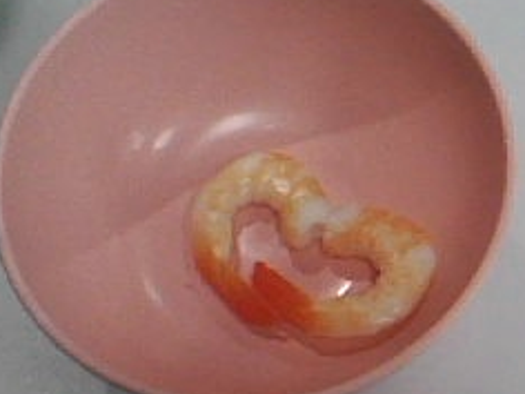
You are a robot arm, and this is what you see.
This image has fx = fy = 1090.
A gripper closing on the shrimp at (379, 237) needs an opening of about 4 cm.
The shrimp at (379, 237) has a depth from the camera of 32 cm.
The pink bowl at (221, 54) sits 33 cm from the camera.
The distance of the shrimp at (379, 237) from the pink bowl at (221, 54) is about 7 cm.
